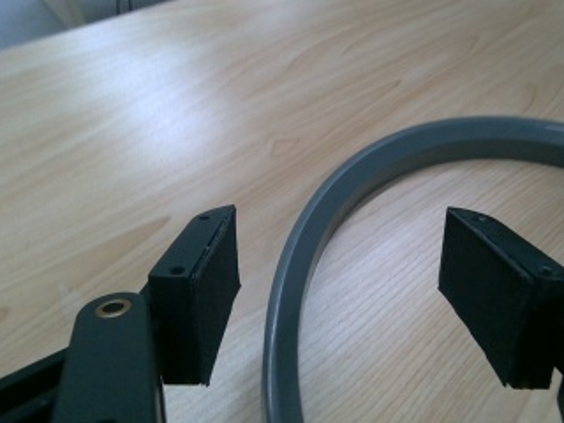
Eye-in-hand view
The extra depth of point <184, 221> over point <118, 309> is 11.4 cm.
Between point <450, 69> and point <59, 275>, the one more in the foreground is point <59, 275>.
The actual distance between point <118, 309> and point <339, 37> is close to 27.4 cm.
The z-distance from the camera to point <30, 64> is 26.3 cm.
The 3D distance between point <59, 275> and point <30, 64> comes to 17.2 cm.
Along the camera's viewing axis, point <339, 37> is 28.8 cm out.
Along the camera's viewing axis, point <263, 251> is 17.6 cm out.
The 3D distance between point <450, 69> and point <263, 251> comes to 19.6 cm.
